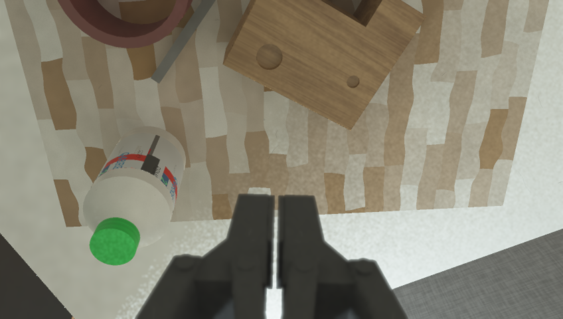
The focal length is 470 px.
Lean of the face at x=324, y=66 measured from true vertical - 90 deg
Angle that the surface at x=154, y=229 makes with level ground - 55 deg
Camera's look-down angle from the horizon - 63 deg
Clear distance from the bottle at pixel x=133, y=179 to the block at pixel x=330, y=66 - 9.1 cm
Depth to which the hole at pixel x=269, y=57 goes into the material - 0.5 cm
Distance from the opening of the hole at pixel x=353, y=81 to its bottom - 0.3 cm
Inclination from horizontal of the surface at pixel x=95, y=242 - 0 deg
